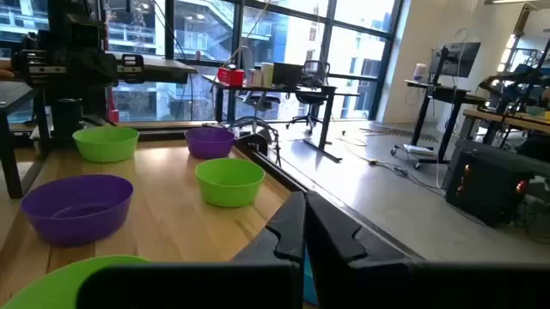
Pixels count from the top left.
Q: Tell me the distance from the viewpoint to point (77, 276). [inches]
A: 10 inches from the camera.
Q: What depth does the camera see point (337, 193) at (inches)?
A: I'd say 100 inches.
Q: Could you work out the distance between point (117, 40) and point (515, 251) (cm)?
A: Approximately 416 centimetres.
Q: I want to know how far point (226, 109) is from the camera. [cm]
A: That's 348 centimetres.
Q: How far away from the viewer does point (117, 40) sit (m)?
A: About 3.06 metres.
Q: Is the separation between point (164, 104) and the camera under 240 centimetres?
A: No.
